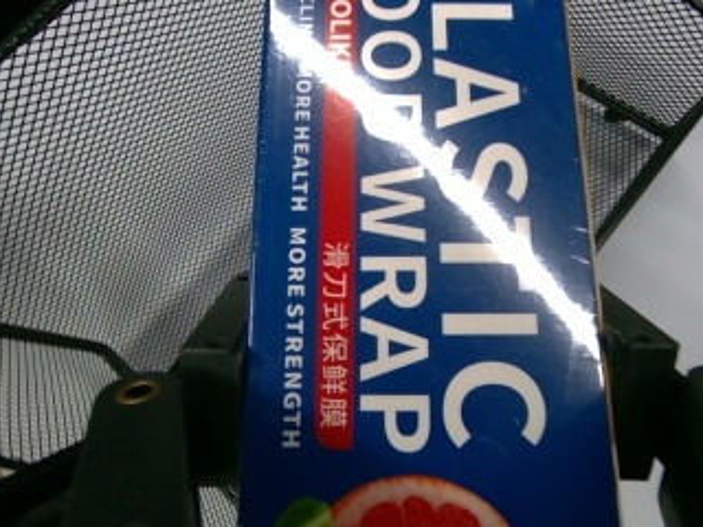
Q: Straight-line distance, the point at (519, 141) to the point at (356, 402) (mm)?
A: 42 millimeters
Q: Need depth of the point at (356, 402) from the camera. (Unit: mm)
A: 59 millimeters
Q: how far away is the point at (668, 405) from the camera in this shot
(Unit: mm)
A: 66 millimeters
Q: How much distance lies between the point at (668, 405) and the point at (567, 82), point to point (mm)?
A: 48 millimeters
